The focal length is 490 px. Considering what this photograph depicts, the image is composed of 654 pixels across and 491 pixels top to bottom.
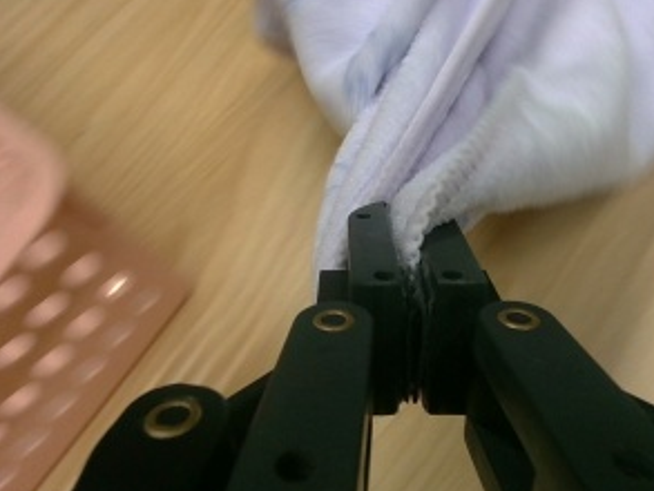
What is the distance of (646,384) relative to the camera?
0.138 meters

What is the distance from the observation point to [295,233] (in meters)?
0.200

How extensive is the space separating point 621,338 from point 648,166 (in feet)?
0.211

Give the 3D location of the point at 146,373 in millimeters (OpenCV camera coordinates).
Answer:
(-70, 50, 193)

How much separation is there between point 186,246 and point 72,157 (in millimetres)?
99

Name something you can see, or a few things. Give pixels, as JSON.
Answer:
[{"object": "cloth", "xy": [514, 99]}]

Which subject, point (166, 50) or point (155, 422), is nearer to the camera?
point (155, 422)

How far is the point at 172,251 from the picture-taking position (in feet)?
0.708

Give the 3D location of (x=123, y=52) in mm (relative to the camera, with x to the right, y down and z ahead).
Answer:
(-117, -112, 291)

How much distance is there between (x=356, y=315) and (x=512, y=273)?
0.349 ft

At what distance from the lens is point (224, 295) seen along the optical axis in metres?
0.198

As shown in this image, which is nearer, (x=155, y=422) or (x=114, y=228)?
(x=155, y=422)

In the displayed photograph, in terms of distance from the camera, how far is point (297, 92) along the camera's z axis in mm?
234

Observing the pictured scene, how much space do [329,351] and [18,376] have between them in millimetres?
129

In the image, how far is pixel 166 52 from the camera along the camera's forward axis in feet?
0.915

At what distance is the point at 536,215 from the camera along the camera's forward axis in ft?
0.562

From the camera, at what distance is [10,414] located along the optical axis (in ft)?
0.517

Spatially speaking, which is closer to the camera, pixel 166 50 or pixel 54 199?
pixel 54 199
